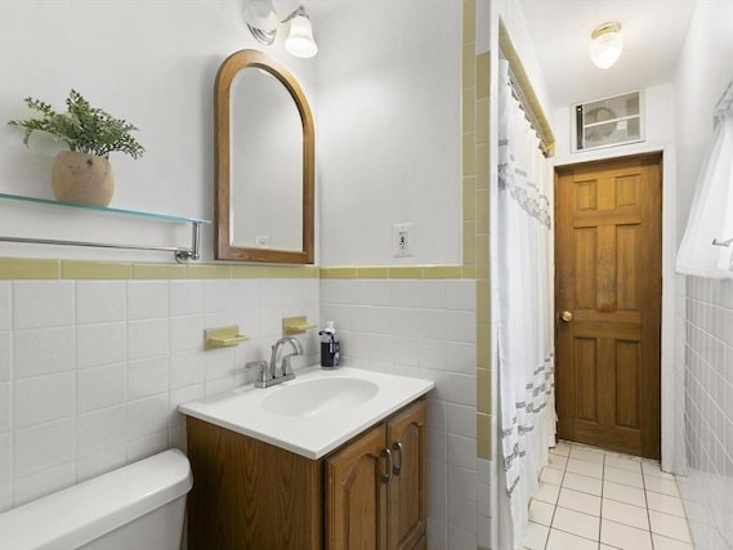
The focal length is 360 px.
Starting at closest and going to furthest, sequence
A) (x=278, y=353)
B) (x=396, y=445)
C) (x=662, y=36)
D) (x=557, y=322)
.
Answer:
1. (x=396, y=445)
2. (x=278, y=353)
3. (x=662, y=36)
4. (x=557, y=322)

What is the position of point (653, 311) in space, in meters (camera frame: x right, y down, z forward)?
(1.99, 0.25, 2.42)

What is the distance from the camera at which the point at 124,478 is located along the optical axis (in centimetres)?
102

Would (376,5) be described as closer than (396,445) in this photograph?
No

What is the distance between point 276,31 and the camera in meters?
1.58

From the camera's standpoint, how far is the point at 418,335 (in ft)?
4.97

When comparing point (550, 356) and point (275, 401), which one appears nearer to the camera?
point (275, 401)

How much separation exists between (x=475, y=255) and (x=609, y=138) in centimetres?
198

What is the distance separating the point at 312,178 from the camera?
1732 millimetres

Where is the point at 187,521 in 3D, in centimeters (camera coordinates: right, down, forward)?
(-59, 82, 123)

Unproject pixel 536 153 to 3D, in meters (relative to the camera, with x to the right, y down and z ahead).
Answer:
(0.99, -0.70, 2.07)

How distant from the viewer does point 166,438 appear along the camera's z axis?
47.3 inches

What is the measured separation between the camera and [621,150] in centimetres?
248

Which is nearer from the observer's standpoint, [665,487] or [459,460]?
[459,460]

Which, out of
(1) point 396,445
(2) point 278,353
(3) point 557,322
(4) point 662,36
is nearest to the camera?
(1) point 396,445

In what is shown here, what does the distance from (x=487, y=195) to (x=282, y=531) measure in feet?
4.16

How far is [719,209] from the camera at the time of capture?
1137mm

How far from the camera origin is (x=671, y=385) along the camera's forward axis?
2.29 meters

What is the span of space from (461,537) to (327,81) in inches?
81.8

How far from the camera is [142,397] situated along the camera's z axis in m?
1.14

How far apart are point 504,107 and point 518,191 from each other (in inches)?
14.0

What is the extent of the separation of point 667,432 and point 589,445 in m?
0.53

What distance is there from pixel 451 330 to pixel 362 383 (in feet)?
1.40
